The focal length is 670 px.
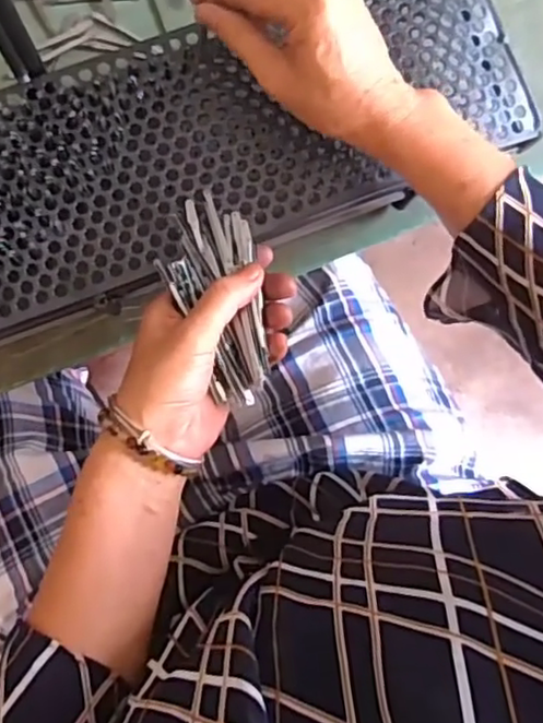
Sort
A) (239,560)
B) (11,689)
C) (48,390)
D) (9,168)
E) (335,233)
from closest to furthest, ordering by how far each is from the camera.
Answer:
(11,689) < (9,168) < (239,560) < (335,233) < (48,390)

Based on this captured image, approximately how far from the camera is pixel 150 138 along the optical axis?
39.8cm

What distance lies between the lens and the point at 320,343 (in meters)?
0.538

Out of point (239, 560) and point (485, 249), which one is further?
point (239, 560)

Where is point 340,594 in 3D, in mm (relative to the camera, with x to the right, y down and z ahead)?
(30, 104, 323)

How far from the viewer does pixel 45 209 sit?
15.43 inches

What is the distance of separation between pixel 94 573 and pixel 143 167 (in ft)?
0.761

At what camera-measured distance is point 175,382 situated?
34.9 centimetres

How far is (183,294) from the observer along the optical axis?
0.376m

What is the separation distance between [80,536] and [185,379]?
0.309 ft

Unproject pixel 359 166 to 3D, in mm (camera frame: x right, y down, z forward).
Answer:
(55, -123, 415)

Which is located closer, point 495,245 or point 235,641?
point 235,641

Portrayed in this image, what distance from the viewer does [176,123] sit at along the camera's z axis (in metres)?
0.400

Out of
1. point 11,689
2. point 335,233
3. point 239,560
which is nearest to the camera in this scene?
point 11,689

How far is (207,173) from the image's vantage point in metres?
0.402

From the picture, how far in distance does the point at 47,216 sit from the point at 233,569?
25.0cm

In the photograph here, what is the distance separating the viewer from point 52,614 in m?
0.339

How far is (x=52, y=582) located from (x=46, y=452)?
196 mm

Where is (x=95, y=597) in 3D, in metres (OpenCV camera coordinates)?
(-0.089, 0.116, 0.343)

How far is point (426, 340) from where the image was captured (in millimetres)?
1128

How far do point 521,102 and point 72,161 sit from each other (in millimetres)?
289

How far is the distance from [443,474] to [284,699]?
0.266 meters
